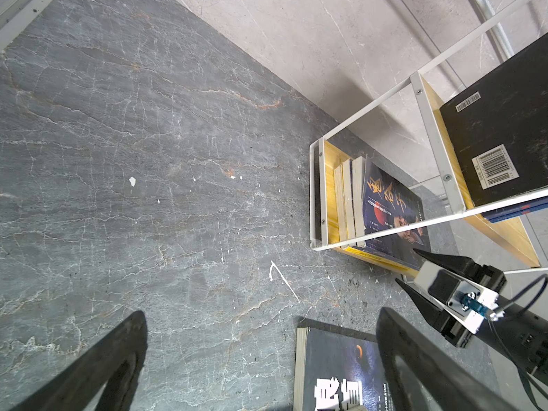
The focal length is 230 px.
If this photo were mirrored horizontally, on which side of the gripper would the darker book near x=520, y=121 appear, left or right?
left
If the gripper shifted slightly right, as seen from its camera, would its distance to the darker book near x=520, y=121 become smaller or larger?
smaller
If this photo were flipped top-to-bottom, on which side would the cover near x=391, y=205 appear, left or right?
right
